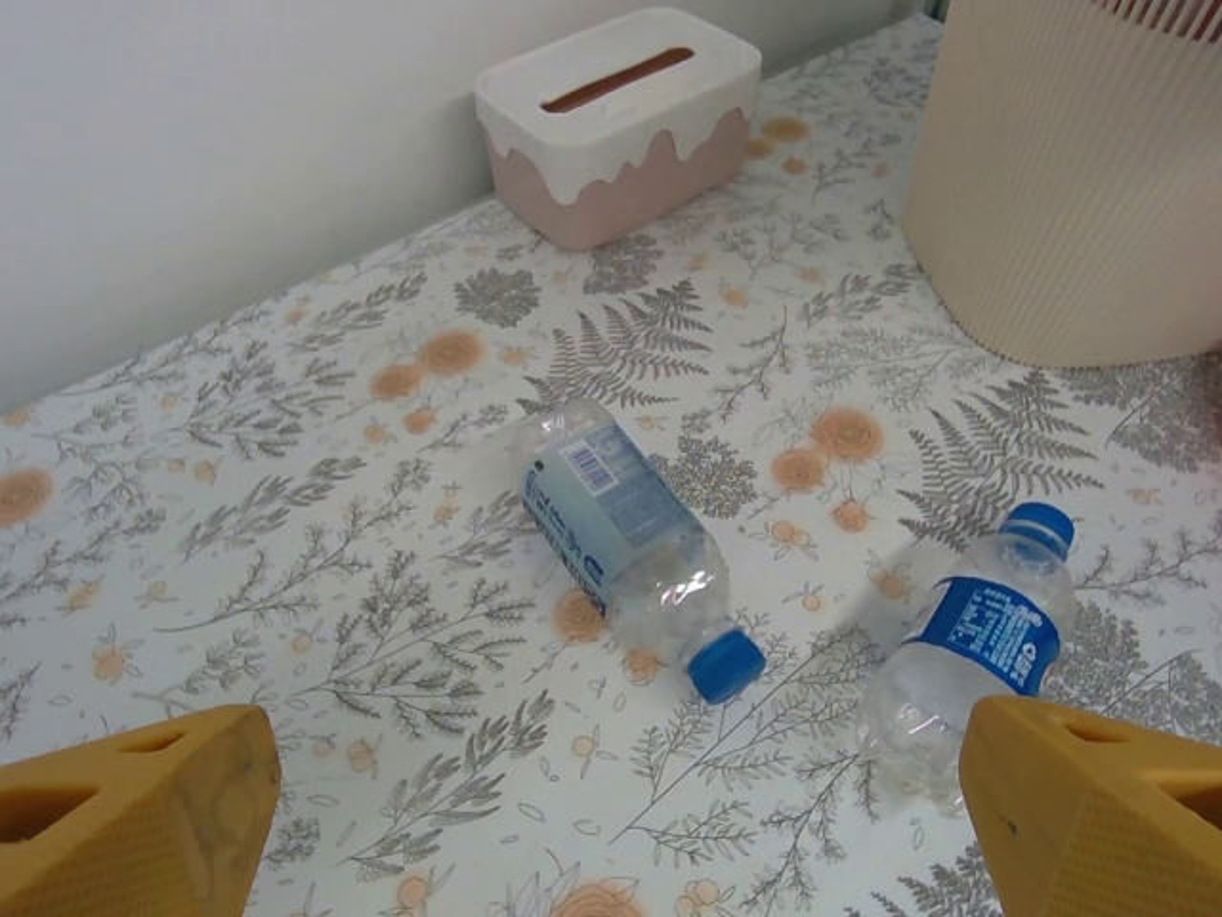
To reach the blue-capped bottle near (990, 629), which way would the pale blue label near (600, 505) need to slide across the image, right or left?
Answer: right
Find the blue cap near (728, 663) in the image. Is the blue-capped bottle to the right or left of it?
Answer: right
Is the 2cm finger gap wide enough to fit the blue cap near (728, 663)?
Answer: Nope.
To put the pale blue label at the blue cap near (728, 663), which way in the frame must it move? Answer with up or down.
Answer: down
